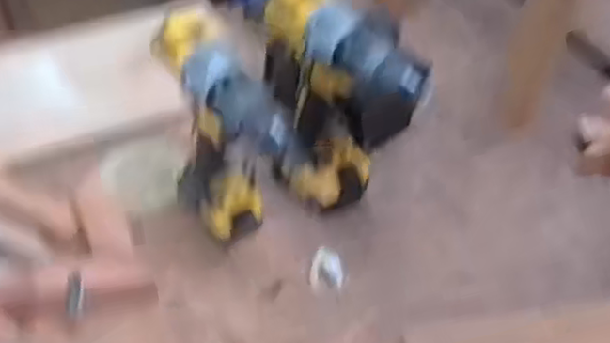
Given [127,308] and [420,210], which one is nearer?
[127,308]

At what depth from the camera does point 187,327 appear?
2.312ft

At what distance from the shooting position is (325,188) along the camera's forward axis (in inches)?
31.20

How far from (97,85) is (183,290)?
36.5 centimetres

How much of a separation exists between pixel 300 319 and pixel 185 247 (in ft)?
0.553

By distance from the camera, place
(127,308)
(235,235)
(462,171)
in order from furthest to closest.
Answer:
(462,171), (235,235), (127,308)

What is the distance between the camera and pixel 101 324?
2.248 ft

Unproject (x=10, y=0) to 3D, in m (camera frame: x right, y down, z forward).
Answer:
(-0.842, -0.482, 1.937)

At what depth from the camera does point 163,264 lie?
30.00 inches

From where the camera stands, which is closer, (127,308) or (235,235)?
(127,308)

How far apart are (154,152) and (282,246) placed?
0.233 m

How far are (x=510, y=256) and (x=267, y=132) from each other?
0.370m

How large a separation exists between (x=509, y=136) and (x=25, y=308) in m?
0.644

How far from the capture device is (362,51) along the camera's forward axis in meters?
0.671

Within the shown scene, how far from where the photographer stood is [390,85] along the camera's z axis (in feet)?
2.163

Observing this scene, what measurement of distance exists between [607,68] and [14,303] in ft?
2.996

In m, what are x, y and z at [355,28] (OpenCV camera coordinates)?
(0.049, -0.139, 0.673)

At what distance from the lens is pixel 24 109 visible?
907mm

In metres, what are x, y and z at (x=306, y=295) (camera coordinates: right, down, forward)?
(0.001, 0.142, 0.742)

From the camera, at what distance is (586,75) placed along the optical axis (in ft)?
3.534

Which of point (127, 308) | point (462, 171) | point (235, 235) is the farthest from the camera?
point (462, 171)

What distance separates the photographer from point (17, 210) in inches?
30.97

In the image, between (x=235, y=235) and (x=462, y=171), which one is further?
(x=462, y=171)
